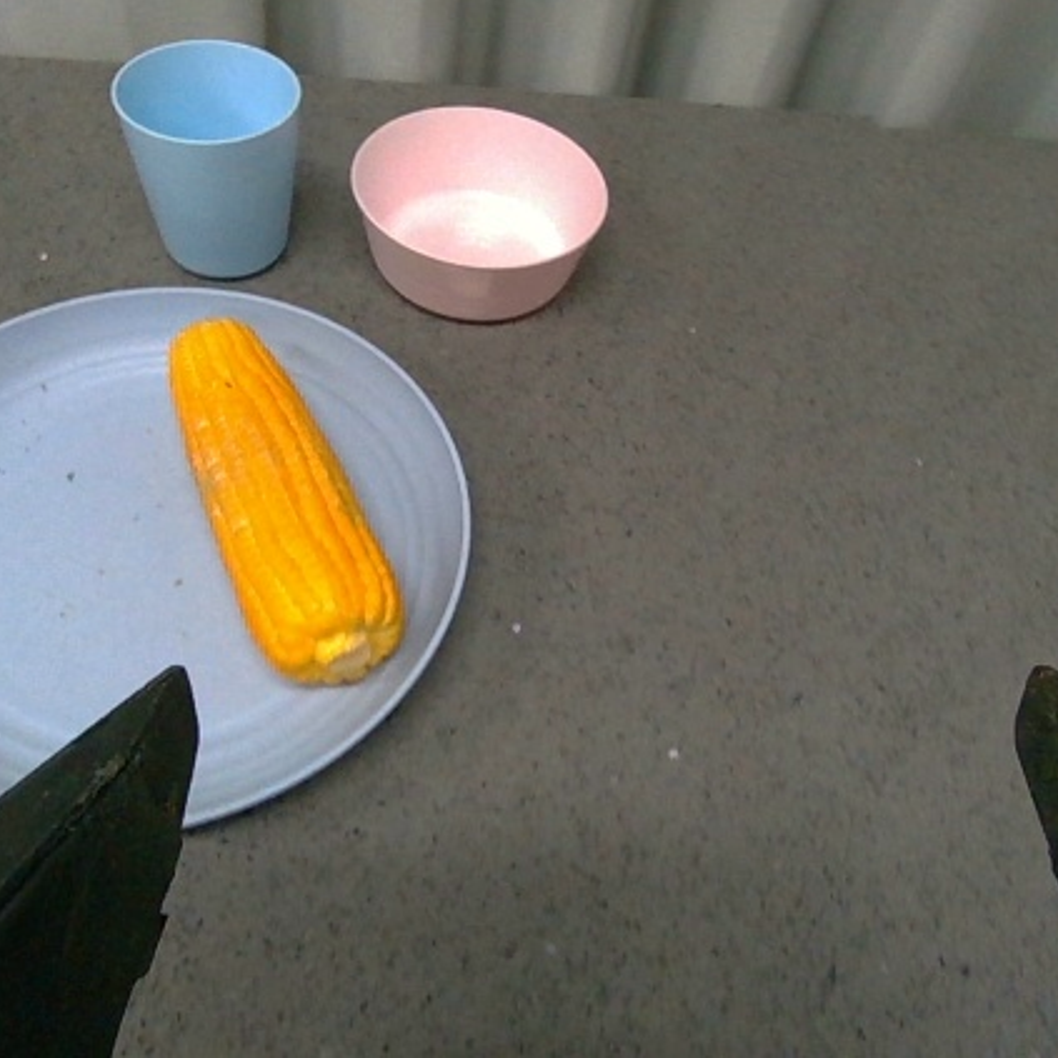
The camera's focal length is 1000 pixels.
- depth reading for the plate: 13.8 inches
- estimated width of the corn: 1.9 inches
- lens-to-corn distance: 12.4 inches
